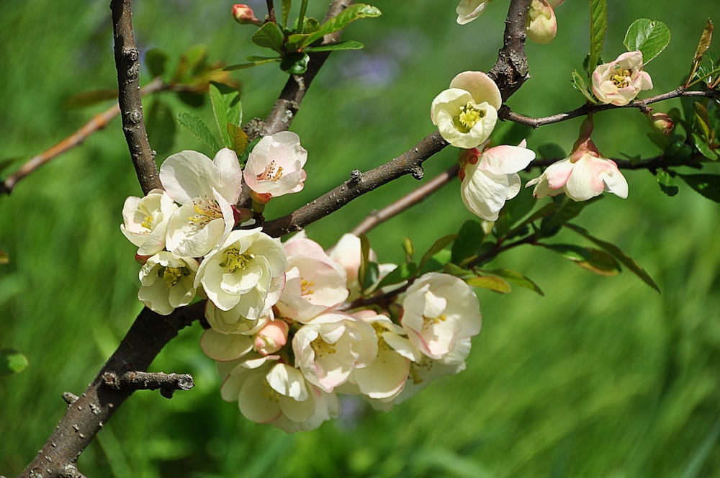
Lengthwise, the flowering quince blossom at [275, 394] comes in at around five centimetres.
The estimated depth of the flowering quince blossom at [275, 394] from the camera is forty-six centimetres.
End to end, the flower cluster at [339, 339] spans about eleven centimetres.
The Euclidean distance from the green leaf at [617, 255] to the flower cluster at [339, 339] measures thirteen centimetres.
